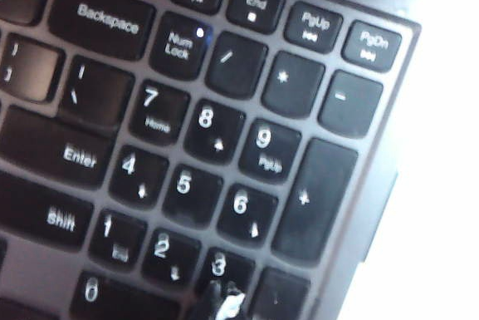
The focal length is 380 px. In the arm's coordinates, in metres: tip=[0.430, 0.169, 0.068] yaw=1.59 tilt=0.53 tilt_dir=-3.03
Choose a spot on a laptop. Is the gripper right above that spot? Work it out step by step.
Laptop: pixel (192, 94)
Spot straight below the gripper: (224, 272)
Error right in the picture ≈ -0.009 m
Error up in the picture ≈ 0.048 m
Picture right, in the arm's axes = (cos(yaw), sin(yaw)) = (cos(1.59), sin(1.59)) = (-0.019, 1.000)
Picture up, in the arm's axes = (-sin(yaw), cos(yaw)) = (-1.000, -0.019)
Move = error right × picture right + error up × picture up = -0.009 × (-0.019, 1.000) + 0.048 × (-1.000, -0.019) = (-0.048, -0.010) m
Goal = tip + move = (0.430, 0.169) + (-0.048, -0.010) = (0.382, 0.159) m
Distance to move = √((-0.048)² + (-0.010)²) = 0.049 m
Lined up (within 0.02 m)? 0.049 ≥ 0.02, so no
